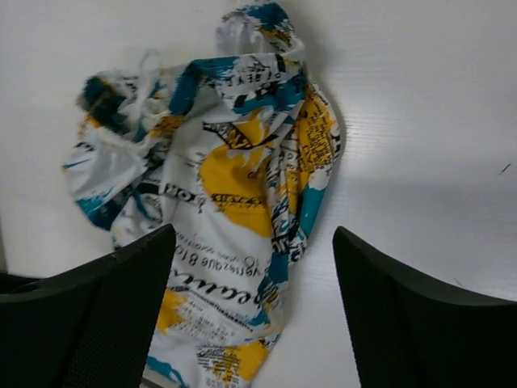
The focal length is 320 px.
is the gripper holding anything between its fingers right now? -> no, it doesn't look like it
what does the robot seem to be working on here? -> probably picking up or handling a crumpled patterned cloth
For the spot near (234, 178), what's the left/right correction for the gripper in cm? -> Left by 2.1cm.
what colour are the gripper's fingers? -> black
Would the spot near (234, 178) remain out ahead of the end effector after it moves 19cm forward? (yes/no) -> No.
